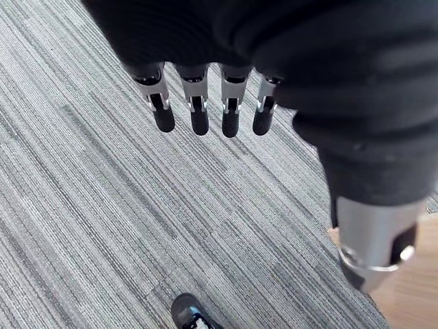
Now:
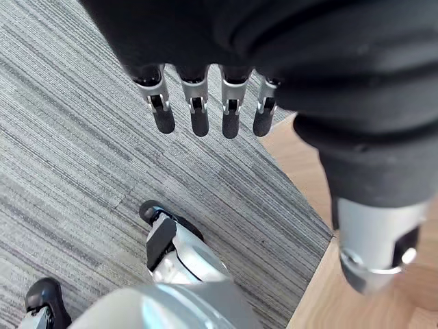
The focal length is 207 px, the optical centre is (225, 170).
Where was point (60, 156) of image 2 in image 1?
[104, 223]
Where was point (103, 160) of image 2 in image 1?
[146, 234]
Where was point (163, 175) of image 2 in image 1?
[207, 261]
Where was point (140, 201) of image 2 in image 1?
[175, 293]
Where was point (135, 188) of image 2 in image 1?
[173, 274]
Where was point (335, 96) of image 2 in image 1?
on the gripper
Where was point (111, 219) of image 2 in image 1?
[137, 312]
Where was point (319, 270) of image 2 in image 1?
out of view
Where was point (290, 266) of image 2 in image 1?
out of view
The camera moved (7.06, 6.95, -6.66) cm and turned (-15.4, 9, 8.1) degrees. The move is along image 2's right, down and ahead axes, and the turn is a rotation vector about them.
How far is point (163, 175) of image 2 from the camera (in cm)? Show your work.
In image 1: (207, 261)
Lens distortion: small
Without the rotation = (207, 261) rotated by (15.4, -9, -8.1) degrees = (185, 205)
Disparity in y = 205 − 175 = 30 px
Pixels from centre = 205 − 170 = 35 px
Depth = (focal length × move down − pixels from centre × move ahead) ÷ disparity = (207 × 6.95 − 35 × (-6.66)) ÷ 30 = (1438.65 − (-233.1)) ÷ 30 = 1671.75 ÷ 30 = 55.7 cm
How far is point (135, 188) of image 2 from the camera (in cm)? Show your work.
In image 1: (173, 274)
Lens distortion: small
Without the rotation = (173, 274) rotated by (15.4, -9, -8.1) degrees = (155, 222)
Disparity in y = 222 − 188 = 34 px
Pixels from centre = 222 − 170 = 52 px
Depth = (focal length × move down − pixels from centre × move ahead) ÷ disparity = (207 × 6.95 − 52 × (-6.66)) ÷ 34 = (1438.65 − (-346.32)) ÷ 34 = 1784.97 ÷ 34 = 52.5 cm
